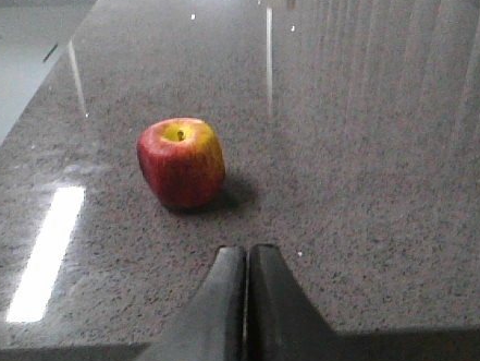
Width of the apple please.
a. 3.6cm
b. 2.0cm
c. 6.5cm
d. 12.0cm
c
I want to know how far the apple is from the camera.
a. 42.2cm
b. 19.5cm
a
